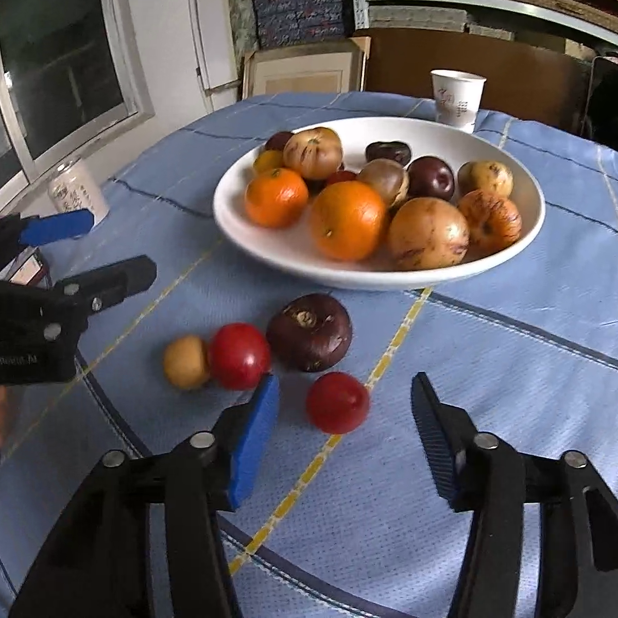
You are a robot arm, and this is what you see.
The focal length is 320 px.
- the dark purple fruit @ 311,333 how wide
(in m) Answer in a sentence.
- The real width of the dark purple fruit @ 311,333 is roughly 0.04 metres.
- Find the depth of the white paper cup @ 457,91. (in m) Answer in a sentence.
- Looking through the camera, the white paper cup @ 457,91 is about 0.32 metres away.
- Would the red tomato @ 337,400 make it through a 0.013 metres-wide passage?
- no
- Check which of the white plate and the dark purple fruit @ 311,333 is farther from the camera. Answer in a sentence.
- Between the white plate and the dark purple fruit @ 311,333, the more distant from the lens is the white plate.
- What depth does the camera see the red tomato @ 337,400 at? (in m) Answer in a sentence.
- Relative to the camera, the red tomato @ 337,400 sits at a depth of 0.12 metres.
